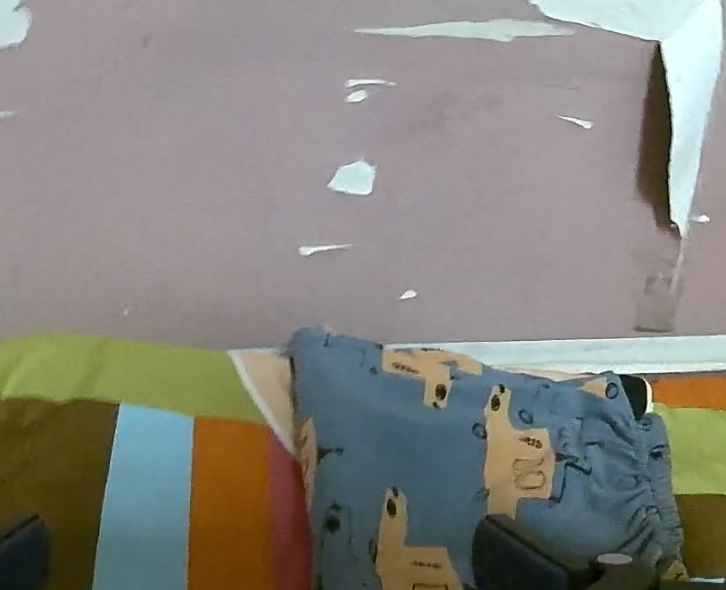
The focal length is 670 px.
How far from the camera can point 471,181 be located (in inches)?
16.90

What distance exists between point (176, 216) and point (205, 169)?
3.6cm

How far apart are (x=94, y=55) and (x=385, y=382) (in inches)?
9.68

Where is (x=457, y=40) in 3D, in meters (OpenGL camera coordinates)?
(0.060, 0.153, -0.376)

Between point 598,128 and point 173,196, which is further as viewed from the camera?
point 598,128

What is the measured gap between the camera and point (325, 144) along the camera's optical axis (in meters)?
0.393

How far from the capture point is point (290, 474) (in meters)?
0.333

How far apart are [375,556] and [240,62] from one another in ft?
0.883

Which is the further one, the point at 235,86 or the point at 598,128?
the point at 598,128

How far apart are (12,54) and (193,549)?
282 mm

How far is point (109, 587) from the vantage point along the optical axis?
0.258 m

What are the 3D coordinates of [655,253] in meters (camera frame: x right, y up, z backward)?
(0.239, 0.037, -0.501)

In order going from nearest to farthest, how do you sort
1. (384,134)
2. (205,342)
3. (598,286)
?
(384,134) < (205,342) < (598,286)

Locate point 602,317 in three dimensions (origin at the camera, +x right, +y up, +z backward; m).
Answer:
(0.199, -0.015, -0.522)

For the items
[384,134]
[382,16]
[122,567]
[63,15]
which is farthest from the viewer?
[384,134]

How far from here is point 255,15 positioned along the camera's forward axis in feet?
1.117

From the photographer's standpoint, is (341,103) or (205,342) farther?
(205,342)

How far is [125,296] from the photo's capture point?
41.0 cm

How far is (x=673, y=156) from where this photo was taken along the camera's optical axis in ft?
1.426

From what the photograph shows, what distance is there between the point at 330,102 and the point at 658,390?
0.314 meters

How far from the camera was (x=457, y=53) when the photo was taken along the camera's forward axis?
14.98 inches

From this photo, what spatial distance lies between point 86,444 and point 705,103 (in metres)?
0.470

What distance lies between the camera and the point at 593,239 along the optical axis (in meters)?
0.478
